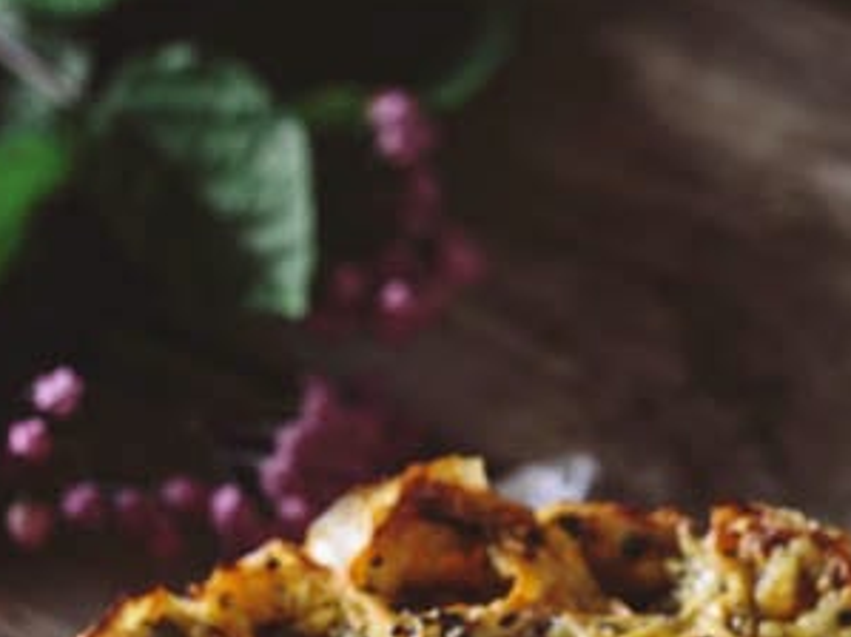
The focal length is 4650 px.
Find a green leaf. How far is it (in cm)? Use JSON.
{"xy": [209, 180], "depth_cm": 100.8}
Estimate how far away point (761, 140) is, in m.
1.061
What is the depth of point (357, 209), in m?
1.020
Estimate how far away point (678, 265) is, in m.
1.041
